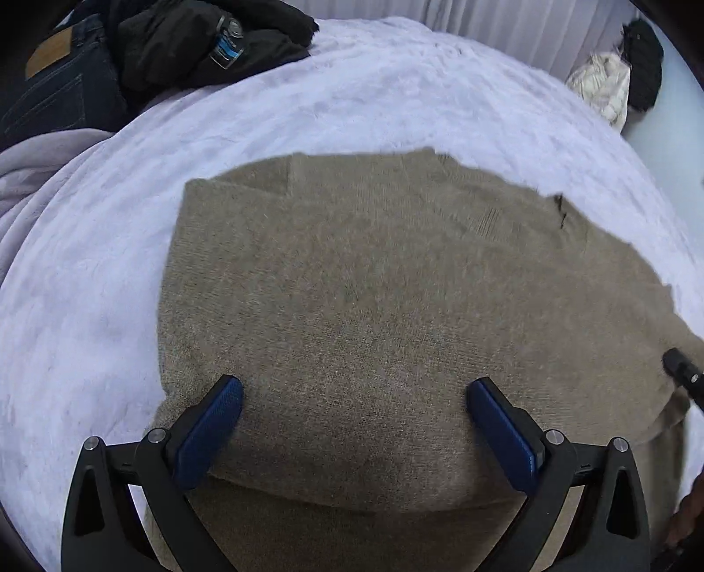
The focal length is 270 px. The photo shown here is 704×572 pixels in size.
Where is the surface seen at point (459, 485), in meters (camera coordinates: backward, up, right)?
(-0.085, -0.076, 0.043)

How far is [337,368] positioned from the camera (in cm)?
10.2

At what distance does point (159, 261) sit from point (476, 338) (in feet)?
0.576

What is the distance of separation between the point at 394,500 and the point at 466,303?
0.091m

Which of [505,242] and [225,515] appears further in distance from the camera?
[505,242]

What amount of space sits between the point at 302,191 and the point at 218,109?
216mm

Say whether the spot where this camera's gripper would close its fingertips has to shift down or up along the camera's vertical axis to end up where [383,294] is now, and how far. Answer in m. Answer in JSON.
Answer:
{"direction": "up", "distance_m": 0.037}

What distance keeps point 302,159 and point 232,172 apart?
0.047 m

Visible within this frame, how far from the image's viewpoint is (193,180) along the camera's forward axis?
13.6 cm

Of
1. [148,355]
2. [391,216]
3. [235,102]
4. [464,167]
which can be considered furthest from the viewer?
[235,102]

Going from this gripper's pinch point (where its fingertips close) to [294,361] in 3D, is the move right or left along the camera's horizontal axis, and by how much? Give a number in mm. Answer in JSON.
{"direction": "left", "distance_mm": 23}

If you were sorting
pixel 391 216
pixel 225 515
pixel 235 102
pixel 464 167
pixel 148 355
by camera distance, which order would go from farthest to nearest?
pixel 235 102
pixel 464 167
pixel 391 216
pixel 148 355
pixel 225 515

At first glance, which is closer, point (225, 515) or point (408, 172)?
point (225, 515)

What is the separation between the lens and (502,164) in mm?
193

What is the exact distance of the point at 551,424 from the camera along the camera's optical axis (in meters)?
0.097

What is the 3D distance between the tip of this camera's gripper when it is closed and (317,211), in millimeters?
82

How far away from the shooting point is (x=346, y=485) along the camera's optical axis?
84 millimetres

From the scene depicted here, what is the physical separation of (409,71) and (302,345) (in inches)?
15.24

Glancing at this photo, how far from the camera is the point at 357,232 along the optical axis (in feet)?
0.425

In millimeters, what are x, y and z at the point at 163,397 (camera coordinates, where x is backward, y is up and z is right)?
(-96, -45, -87)

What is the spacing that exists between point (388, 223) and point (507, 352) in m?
0.087

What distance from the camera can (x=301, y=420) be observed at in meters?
0.093

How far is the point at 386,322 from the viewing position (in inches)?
4.40

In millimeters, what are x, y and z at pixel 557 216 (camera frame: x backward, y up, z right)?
(-170, 69, 169)

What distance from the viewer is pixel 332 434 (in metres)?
0.092

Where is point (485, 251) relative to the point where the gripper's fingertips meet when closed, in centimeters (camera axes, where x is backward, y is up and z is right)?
(-0.2, 6.1, 7.2)

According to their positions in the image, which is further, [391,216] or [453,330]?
[391,216]
